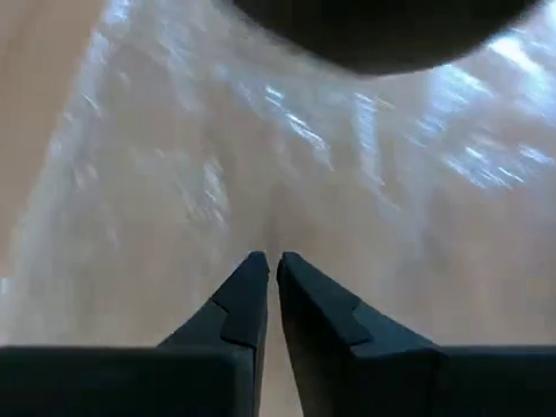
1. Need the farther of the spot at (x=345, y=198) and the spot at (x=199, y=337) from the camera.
spot at (x=345, y=198)
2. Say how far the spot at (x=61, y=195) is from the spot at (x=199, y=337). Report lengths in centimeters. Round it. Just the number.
13
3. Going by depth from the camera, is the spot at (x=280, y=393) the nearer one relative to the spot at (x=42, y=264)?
no
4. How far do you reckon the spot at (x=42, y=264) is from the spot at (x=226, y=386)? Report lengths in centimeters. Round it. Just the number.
15
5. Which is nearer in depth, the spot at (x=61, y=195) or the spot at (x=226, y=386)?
spot at (x=226, y=386)
